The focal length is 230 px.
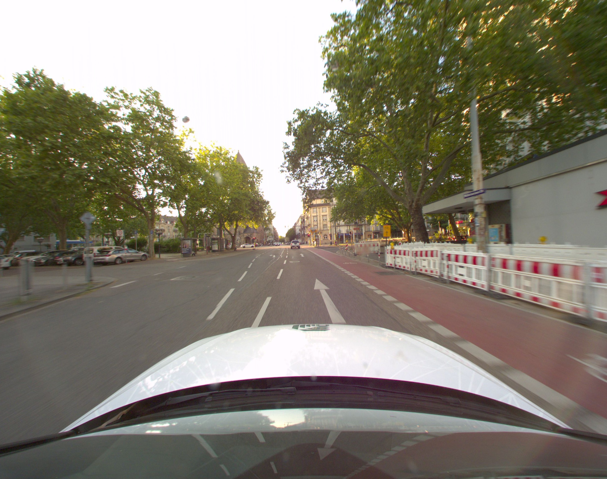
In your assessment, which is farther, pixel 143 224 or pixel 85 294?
pixel 143 224

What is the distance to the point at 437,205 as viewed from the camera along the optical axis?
522 inches

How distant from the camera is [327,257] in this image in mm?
20111

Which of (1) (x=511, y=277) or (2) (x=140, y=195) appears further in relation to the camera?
(2) (x=140, y=195)

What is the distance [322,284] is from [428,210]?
1032cm

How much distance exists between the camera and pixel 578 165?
7.68 metres

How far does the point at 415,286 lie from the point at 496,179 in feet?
27.7

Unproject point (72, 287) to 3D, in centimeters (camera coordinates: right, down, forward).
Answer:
(-851, 177, 820)

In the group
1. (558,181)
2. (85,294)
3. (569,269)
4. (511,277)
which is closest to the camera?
(569,269)

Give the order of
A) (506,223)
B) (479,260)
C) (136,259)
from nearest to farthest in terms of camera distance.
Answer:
(479,260), (506,223), (136,259)

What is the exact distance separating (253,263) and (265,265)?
1.85m

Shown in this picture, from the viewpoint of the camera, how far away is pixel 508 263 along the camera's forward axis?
5503 millimetres

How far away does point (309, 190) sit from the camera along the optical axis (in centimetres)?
2173

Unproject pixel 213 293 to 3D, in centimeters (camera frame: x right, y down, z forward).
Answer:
(-279, 162, 670)

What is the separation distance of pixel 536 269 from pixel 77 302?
1129 cm

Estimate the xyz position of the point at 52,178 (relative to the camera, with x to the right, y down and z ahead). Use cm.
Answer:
(-1879, -433, 1674)

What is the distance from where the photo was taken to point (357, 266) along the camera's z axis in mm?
12555

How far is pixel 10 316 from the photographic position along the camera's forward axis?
526 cm

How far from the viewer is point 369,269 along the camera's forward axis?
11.2 m

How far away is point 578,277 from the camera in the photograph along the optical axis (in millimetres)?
4050

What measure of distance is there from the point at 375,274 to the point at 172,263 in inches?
649

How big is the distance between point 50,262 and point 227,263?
23.9 m

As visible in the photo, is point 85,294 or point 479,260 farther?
point 85,294
